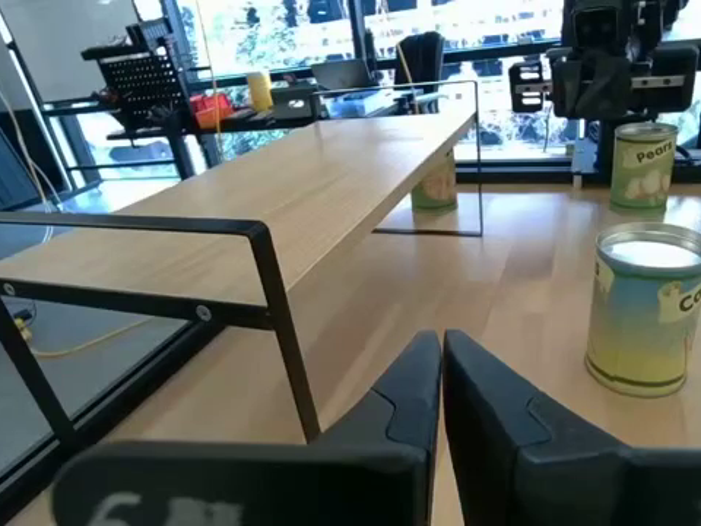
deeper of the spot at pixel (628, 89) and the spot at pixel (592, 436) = spot at pixel (628, 89)
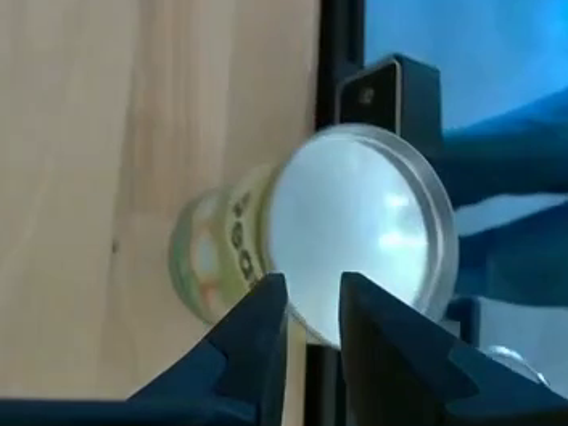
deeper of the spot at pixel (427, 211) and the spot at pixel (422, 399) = spot at pixel (427, 211)
